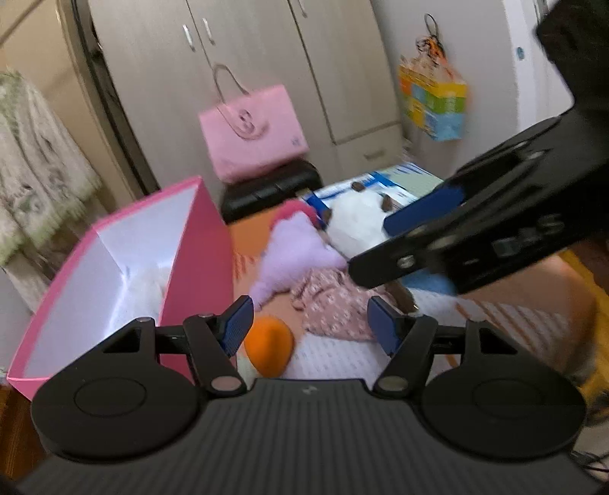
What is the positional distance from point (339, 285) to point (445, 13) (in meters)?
0.89

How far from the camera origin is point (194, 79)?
83.9cm

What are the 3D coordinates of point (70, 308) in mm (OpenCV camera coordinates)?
(-292, 91, 248)

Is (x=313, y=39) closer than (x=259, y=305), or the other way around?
(x=259, y=305)

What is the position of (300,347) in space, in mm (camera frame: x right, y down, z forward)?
(-7, 99, 236)

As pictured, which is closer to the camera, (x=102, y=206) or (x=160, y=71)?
(x=160, y=71)

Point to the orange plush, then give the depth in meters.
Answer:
[268,350], 0.209 meters

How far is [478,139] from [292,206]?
0.73 meters

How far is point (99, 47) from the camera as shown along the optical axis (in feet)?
2.39

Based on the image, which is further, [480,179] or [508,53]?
[508,53]

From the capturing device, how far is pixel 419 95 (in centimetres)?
80.4

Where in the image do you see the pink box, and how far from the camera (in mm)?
(198, 274), 234 mm

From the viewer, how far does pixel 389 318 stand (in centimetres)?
11.4

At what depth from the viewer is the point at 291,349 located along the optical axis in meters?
0.23

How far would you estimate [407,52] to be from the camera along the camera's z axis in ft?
2.92

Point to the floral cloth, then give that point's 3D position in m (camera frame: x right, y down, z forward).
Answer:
(335,305), at (0.023, 0.058, 0.228)

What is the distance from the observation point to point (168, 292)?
0.17 metres

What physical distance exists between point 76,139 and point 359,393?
1.32 m

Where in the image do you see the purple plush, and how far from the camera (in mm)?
(293, 251), 285 mm

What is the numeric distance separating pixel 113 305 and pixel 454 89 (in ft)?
3.16

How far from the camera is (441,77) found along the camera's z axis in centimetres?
71.3
